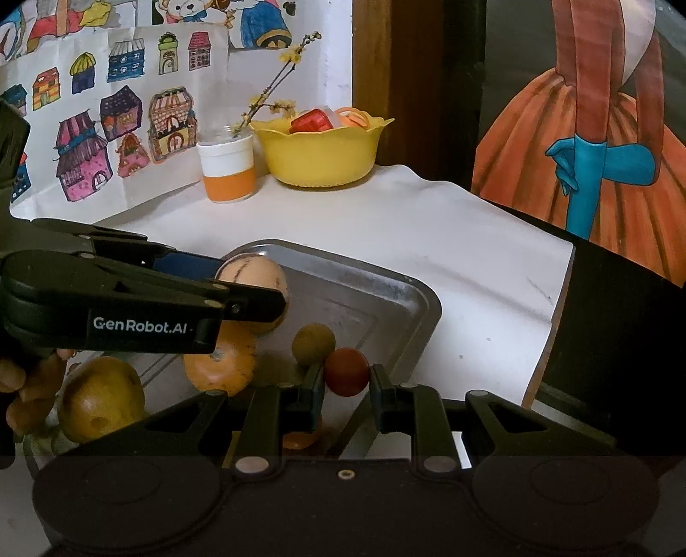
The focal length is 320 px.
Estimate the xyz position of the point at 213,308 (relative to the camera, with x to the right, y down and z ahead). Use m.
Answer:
(-0.050, 0.005, 0.113)

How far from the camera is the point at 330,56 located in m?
0.491

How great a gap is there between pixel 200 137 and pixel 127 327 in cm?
41.0

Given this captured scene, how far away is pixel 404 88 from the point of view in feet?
1.637

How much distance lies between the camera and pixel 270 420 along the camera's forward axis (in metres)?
0.075

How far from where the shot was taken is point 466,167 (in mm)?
667

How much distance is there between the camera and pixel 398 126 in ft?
1.755

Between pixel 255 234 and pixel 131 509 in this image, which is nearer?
pixel 131 509

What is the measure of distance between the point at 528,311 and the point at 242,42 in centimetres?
53.4

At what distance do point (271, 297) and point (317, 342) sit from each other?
4.9 cm

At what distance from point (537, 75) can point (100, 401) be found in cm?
78.3

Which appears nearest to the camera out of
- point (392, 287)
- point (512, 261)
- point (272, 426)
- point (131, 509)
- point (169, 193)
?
point (131, 509)

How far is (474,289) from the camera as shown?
0.267 m

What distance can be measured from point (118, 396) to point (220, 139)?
36.6 centimetres

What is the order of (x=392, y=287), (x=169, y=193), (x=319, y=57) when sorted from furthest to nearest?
(x=319, y=57) → (x=169, y=193) → (x=392, y=287)

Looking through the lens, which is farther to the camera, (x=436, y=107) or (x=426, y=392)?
(x=436, y=107)

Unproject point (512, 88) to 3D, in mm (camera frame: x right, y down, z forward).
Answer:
(343, -429, 491)

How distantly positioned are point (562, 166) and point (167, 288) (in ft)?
2.334

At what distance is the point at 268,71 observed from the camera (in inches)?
16.99

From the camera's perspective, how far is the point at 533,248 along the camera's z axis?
33.9cm

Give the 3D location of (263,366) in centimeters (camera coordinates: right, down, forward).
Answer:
(-5.6, 4.8, 20.9)

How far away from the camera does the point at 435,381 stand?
0.199 m

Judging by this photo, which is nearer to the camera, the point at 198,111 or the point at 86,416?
the point at 86,416
